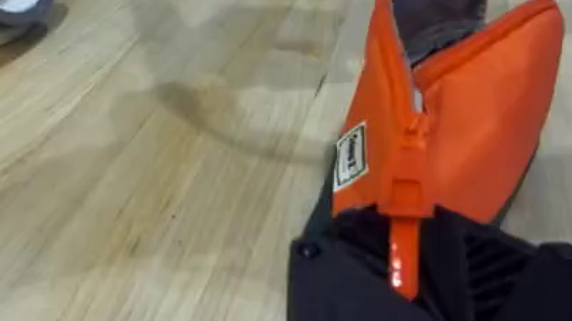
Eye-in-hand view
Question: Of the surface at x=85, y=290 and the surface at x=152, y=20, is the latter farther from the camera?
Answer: Yep

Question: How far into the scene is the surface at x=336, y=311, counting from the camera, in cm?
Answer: 13.6

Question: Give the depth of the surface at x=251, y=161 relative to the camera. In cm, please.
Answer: 29.8

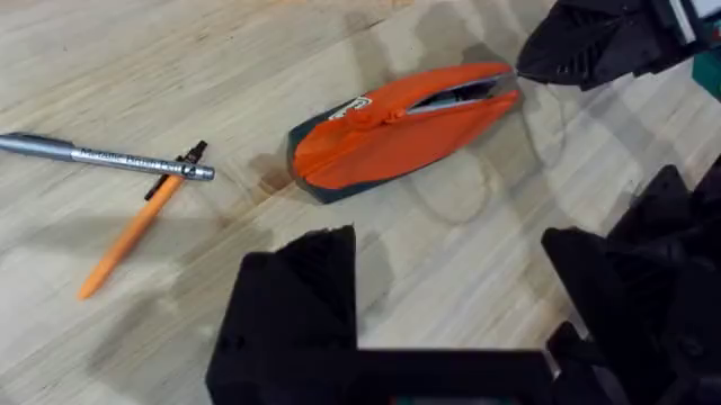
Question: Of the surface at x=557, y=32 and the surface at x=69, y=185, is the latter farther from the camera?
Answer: Nope

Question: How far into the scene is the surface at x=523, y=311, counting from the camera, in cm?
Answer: 47.1

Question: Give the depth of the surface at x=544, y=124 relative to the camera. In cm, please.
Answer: 52.1

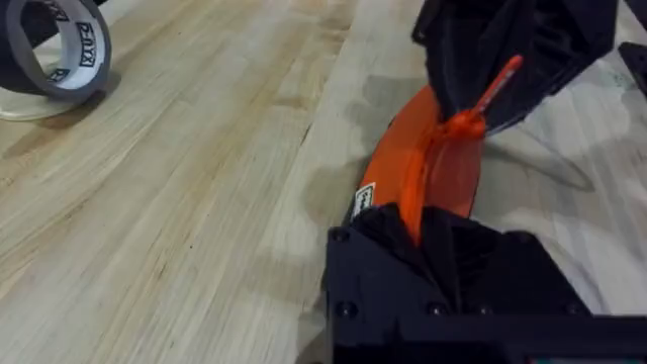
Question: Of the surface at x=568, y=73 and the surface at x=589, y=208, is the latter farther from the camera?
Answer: Yep

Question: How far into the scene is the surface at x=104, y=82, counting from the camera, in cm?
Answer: 37.2

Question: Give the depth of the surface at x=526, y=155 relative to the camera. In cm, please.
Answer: 36.3

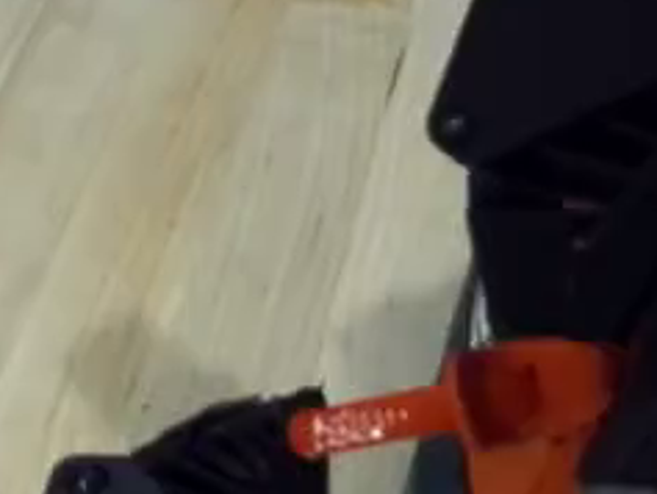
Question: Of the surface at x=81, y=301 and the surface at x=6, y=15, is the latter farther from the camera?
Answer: Yep

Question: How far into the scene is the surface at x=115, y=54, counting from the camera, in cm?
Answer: 37.4

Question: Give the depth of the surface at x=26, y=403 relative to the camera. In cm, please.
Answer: 29.0

